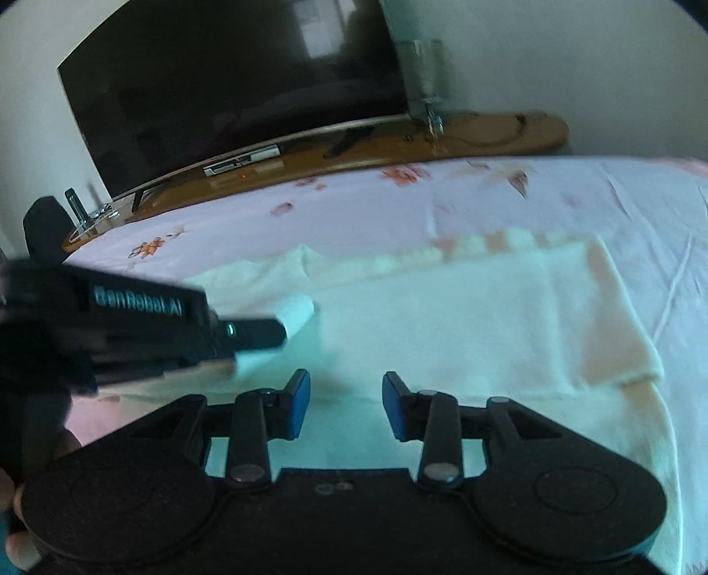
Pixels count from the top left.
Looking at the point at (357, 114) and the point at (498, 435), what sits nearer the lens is the point at (498, 435).
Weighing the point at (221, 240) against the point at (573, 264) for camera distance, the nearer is the point at (573, 264).
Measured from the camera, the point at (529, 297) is 0.205 metres away.
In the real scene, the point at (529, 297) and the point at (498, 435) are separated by 0.166 metres, point to point.
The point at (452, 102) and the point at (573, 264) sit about 0.933 metres from each other.
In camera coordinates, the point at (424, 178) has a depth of 0.398 metres.
